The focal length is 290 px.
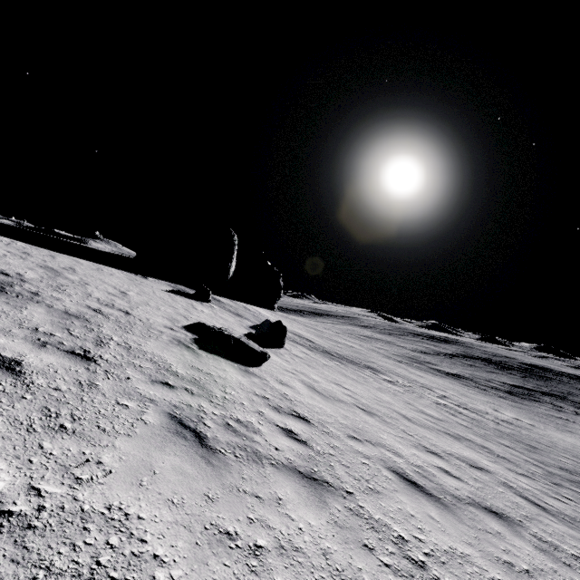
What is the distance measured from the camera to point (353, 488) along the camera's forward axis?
423cm

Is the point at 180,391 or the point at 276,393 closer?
the point at 180,391

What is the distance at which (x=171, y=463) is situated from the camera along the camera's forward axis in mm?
3109

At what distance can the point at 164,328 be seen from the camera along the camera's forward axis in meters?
8.48

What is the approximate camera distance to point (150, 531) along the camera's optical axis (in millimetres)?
2268

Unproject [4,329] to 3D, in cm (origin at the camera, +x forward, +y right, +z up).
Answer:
(447, -439, -61)

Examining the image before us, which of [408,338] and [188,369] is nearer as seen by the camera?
[188,369]

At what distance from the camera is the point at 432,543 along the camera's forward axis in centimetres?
374

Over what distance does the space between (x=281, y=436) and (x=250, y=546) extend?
2382 millimetres

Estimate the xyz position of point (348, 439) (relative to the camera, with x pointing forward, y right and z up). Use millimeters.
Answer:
(6117, 1233, -3164)

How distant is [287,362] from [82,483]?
9.63m

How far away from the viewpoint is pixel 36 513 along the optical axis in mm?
2057

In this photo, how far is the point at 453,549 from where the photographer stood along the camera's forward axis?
12.5ft

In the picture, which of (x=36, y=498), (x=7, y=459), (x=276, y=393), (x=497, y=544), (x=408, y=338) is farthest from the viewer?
(x=408, y=338)

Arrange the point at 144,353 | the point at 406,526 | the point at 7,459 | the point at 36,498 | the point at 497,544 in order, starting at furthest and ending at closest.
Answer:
1. the point at 144,353
2. the point at 497,544
3. the point at 406,526
4. the point at 7,459
5. the point at 36,498

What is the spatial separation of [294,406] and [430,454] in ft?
12.5

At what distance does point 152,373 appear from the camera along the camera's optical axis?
16.8 ft

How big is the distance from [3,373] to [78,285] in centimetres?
691

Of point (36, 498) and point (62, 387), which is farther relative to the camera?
point (62, 387)

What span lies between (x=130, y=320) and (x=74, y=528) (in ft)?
21.3

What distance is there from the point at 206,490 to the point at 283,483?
3.58 ft

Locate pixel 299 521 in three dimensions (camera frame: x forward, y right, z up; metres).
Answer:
(3.08, 0.10, -2.46)

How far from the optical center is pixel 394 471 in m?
5.52
